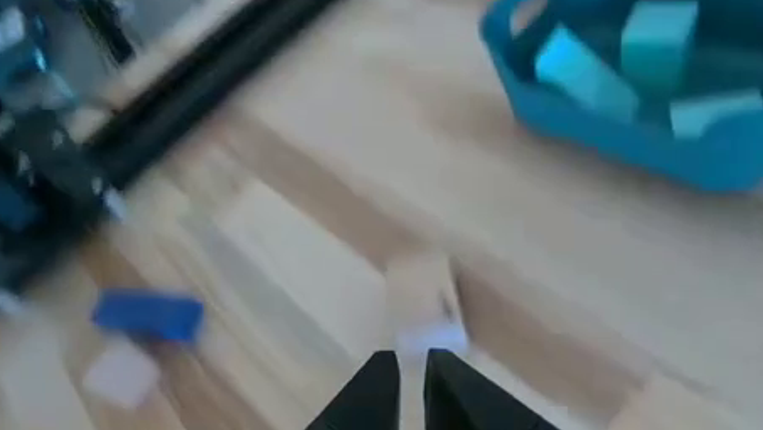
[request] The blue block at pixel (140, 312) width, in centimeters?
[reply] 2.8 centimeters
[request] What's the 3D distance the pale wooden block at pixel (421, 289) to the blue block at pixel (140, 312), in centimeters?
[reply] 18.1 centimeters
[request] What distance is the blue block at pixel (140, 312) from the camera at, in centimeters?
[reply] 34.7 centimeters
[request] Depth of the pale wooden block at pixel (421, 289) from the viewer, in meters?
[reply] 0.297 meters
